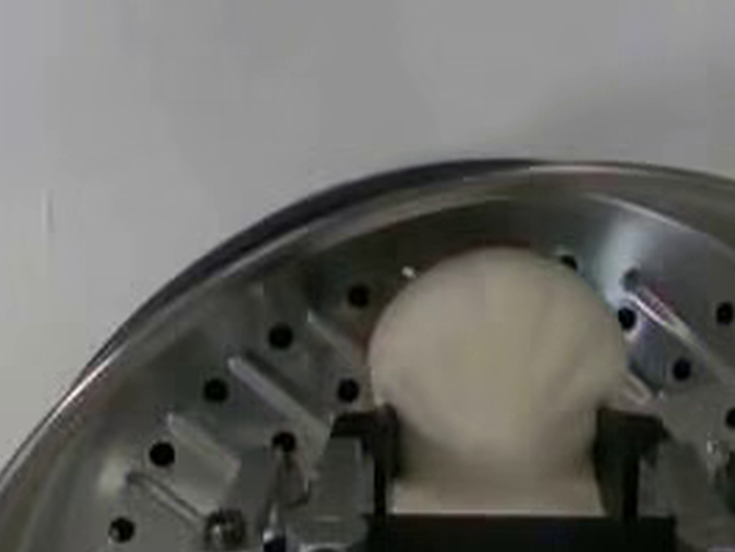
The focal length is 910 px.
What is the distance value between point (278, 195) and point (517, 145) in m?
0.11

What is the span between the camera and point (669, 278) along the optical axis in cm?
27.3

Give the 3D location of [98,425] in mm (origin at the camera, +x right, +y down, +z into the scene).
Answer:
(-70, 39, 248)

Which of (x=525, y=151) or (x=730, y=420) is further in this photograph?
(x=525, y=151)

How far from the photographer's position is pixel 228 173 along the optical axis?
1.319 ft

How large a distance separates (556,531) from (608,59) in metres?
0.30

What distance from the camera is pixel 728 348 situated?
278 millimetres

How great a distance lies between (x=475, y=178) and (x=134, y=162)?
8.77 inches

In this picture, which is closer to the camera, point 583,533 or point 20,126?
point 583,533

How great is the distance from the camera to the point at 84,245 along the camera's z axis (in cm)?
39.8

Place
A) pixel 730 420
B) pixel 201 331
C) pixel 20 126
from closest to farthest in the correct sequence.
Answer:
pixel 201 331 → pixel 730 420 → pixel 20 126

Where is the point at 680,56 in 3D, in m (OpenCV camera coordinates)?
(0.151, -0.105, 0.420)

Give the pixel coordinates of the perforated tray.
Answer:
(206, 428)

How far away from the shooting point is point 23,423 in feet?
1.32

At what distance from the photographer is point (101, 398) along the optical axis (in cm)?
19.3

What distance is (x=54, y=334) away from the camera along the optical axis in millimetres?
401

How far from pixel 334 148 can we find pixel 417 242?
15.7 cm

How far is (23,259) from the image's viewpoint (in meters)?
0.40
